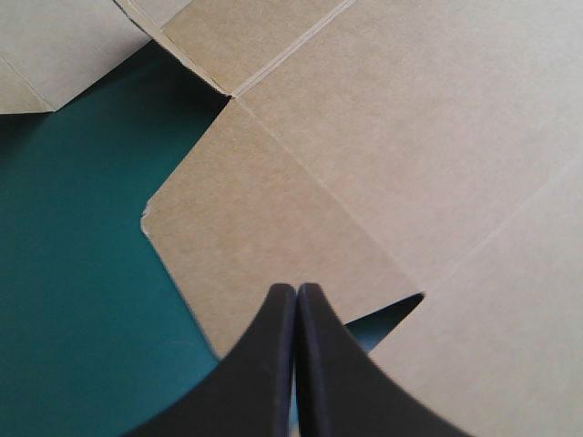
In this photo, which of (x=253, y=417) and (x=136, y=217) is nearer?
(x=253, y=417)

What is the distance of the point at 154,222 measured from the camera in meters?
0.276

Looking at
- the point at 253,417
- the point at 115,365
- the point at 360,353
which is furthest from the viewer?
the point at 115,365

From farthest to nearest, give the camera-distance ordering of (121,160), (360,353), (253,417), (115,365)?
(121,160) → (115,365) → (360,353) → (253,417)

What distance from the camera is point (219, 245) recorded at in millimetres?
267

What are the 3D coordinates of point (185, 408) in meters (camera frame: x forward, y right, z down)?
(0.066, -0.015, 0.031)

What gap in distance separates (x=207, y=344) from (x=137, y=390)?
3.8 cm

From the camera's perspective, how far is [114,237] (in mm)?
270

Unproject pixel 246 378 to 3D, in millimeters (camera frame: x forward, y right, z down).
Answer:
(75, -7, 30)

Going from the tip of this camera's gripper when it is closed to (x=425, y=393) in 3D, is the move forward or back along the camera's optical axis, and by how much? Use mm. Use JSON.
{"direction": "forward", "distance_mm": 96}

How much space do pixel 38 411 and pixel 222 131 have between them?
19.3 cm

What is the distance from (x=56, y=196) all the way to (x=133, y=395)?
13.8cm

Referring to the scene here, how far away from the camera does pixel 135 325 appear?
239 mm

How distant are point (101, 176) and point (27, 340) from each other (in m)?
0.108

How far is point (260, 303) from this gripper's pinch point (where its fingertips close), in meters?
0.128

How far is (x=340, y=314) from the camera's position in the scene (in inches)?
9.51

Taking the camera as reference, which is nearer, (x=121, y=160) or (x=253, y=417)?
(x=253, y=417)

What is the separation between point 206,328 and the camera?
239 mm

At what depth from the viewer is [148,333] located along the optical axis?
237 mm

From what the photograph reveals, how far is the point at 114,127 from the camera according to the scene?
320 mm

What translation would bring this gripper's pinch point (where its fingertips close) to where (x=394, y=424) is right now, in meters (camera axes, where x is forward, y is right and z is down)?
(-0.060, 0.013, -0.001)

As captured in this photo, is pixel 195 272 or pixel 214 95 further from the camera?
pixel 214 95

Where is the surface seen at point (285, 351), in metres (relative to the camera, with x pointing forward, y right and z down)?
(0.085, -0.001, 0.029)

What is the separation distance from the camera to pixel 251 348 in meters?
0.086

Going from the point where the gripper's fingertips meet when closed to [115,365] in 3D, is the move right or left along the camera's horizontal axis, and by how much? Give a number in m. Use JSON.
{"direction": "left", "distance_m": 0.089}

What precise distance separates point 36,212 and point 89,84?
0.115 meters

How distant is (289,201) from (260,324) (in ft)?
0.623
